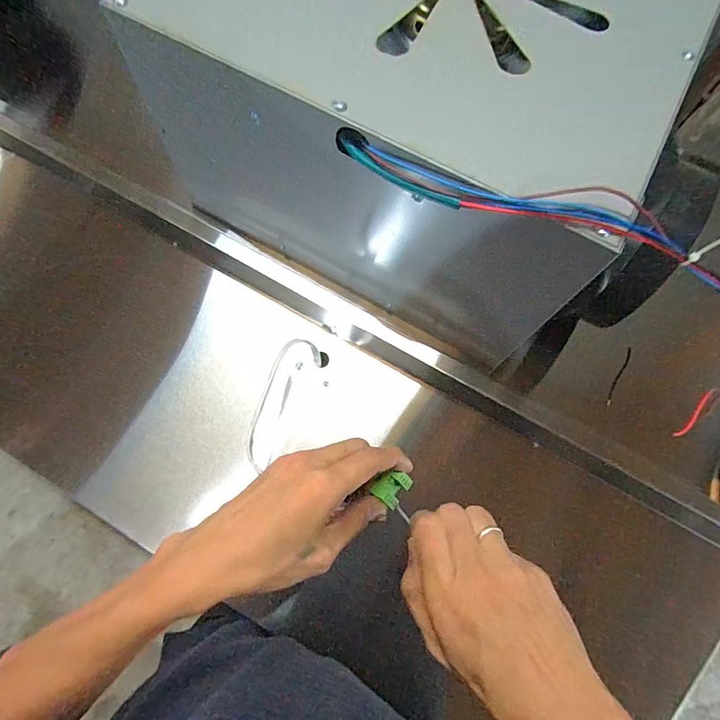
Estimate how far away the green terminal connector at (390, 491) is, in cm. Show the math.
Edges: (404, 472), (381, 502)
Real span ~ 3.0 cm
Apparent span = sqrt((404 - 381)**2 + (502 - 472)**2) = 38 px
Focal length ~ 420 px
Distance = focal length * real span / apparent span = 420 * 3.0 / 38 = 33.2 cm
